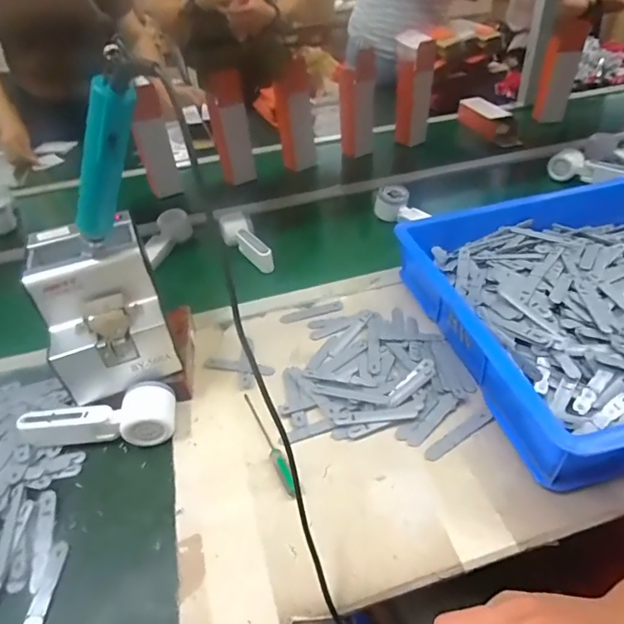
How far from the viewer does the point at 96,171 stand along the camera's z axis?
1.238 feet

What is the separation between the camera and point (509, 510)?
0.421 metres

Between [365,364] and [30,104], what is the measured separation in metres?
1.430

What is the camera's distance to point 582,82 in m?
1.446

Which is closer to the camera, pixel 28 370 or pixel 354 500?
pixel 354 500

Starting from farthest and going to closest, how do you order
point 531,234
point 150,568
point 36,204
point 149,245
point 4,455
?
point 36,204
point 149,245
point 531,234
point 4,455
point 150,568

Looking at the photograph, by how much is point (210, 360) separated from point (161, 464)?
154 millimetres

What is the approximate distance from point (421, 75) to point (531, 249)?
0.622 metres

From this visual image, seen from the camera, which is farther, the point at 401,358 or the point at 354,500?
the point at 401,358

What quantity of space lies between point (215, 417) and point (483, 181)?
84.1cm

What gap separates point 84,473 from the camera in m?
0.486

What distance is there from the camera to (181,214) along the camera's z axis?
837 mm

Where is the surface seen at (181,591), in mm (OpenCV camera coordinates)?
(-116, 247, 393)

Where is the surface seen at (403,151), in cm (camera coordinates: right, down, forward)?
(24.0, -42.0, 116.4)

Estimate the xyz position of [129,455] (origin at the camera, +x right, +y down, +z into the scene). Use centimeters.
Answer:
(-20.6, 16.2, 50.2)

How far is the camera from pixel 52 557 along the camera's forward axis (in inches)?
16.47

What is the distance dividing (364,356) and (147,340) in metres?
0.265

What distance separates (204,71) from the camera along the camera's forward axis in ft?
4.895

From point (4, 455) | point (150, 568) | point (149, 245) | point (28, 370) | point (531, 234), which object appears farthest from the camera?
point (149, 245)

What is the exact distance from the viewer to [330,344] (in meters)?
0.611

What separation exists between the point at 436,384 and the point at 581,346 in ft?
0.544

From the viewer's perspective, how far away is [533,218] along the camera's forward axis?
684 millimetres

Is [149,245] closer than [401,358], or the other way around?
[401,358]
